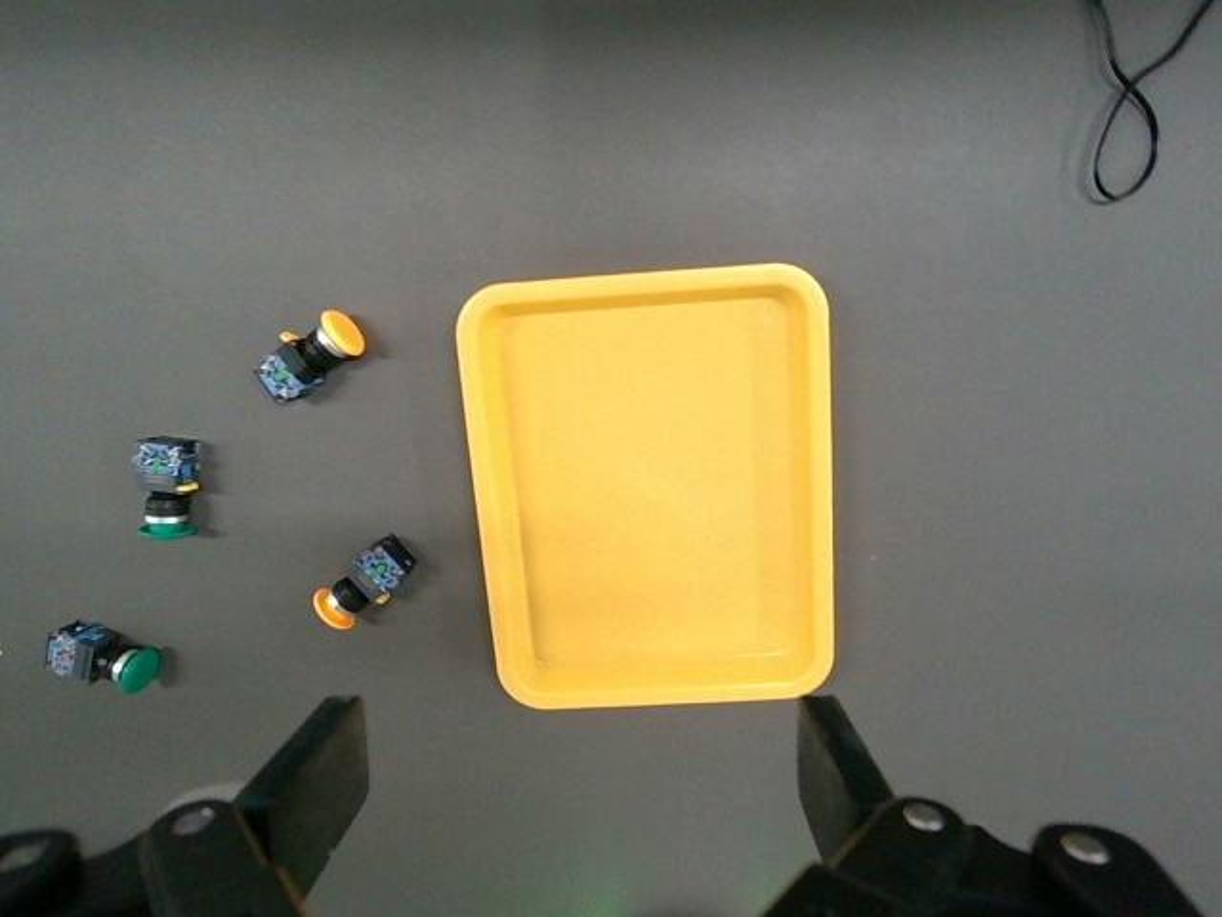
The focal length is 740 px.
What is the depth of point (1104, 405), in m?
0.546
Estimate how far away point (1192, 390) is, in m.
0.540
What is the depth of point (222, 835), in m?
0.102
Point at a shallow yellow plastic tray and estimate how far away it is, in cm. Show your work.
Location: (652, 409)
Opposite edges: (640, 273), (660, 702)
Size in pixels = sqrt((660 - 640)^2 + (702 - 273)^2) = 429 px
Physical size ≈ 33.2 cm
Distance from the camera = focal length * physical size / size in pixels = 740 * 33.2 / 429 = 57.3 cm
